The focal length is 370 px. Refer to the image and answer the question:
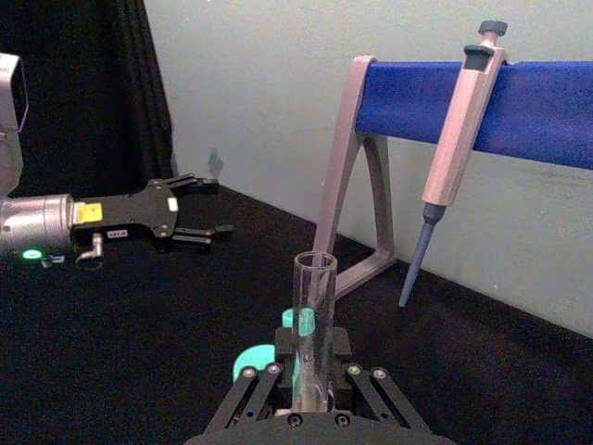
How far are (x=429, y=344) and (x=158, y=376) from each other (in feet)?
0.889

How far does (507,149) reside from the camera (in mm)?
273

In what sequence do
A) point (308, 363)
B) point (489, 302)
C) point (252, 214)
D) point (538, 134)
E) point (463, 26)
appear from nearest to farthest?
point (308, 363)
point (538, 134)
point (463, 26)
point (489, 302)
point (252, 214)

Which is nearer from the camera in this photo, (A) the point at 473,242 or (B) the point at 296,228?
(A) the point at 473,242

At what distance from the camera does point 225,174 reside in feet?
2.750

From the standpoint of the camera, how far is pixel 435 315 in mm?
418

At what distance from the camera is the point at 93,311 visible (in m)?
0.435

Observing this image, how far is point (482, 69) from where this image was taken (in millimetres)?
257

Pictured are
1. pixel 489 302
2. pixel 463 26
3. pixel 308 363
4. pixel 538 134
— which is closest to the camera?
pixel 308 363

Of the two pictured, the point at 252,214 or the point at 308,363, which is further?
the point at 252,214

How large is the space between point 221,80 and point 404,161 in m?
0.431

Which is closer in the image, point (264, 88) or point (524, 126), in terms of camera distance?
point (524, 126)

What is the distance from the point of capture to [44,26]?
2.491 feet

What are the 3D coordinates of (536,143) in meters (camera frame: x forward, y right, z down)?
(0.260, 0.173, -0.057)

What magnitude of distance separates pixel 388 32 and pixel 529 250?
30.4 cm

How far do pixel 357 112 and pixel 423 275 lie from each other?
0.248 meters

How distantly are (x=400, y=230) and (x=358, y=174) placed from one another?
105 mm

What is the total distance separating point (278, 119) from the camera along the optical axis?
0.644m

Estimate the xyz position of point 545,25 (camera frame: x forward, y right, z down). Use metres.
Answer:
(0.331, 0.229, -0.180)

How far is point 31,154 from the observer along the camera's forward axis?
2.619 ft

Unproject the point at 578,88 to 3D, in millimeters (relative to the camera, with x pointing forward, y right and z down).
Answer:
(241, 189, -89)

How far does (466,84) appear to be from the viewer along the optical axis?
0.261m
